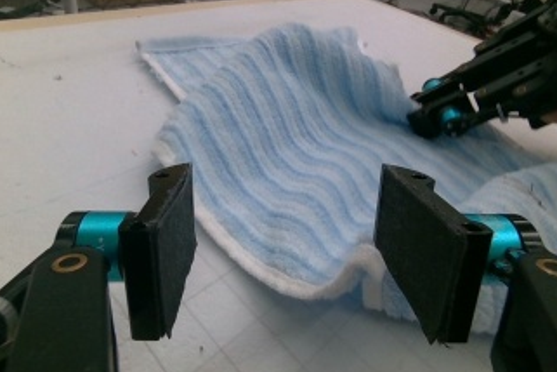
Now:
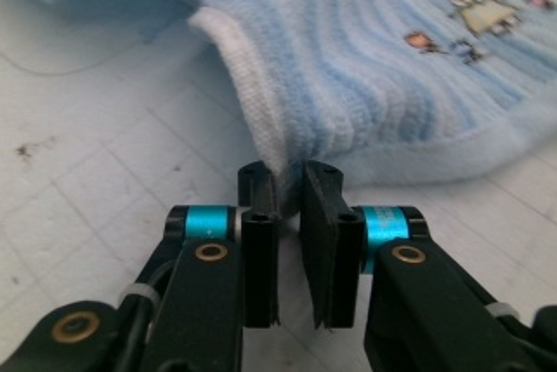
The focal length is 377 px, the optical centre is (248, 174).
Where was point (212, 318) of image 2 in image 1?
on the gripper
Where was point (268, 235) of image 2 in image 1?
on the gripper
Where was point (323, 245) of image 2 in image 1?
on the gripper
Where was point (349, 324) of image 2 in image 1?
on the gripper
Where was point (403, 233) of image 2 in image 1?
on the gripper
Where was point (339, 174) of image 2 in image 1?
on the gripper
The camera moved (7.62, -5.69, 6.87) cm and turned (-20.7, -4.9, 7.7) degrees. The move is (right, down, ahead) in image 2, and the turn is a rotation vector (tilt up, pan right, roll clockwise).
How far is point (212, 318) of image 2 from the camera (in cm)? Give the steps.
In image 1: it moves with the camera, so can't triangulate
Estimated depth ≈ 5.4 cm
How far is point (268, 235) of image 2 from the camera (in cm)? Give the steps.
In image 1: it moves with the camera, so can't triangulate
Estimated depth ≈ 7.5 cm
